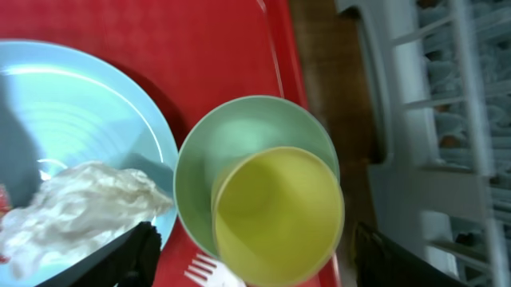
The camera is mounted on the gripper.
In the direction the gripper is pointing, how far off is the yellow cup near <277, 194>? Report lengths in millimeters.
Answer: For the fingertips to be even with the yellow cup near <277, 194>, the arm must advance 91 mm.
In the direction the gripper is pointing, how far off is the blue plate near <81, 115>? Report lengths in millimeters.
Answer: For the fingertips to be even with the blue plate near <81, 115>, the arm must advance 106 mm.
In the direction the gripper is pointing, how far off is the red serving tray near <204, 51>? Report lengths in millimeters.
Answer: For the fingertips to be even with the red serving tray near <204, 51>, the arm must advance 156 mm.
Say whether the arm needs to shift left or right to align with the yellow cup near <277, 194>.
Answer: Relative to the gripper, the yellow cup near <277, 194> is on the right.
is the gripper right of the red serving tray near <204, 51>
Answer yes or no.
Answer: Yes.
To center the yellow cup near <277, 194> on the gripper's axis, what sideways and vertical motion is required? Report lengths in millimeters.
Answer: In the gripper's own frame, pointing the fingers straight at the yellow cup near <277, 194> calls for a shift of 17 mm right and 50 mm down.
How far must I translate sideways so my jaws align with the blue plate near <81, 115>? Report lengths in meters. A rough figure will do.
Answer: Measured left/right from the fingertips, the blue plate near <81, 115> sits 0.13 m left.
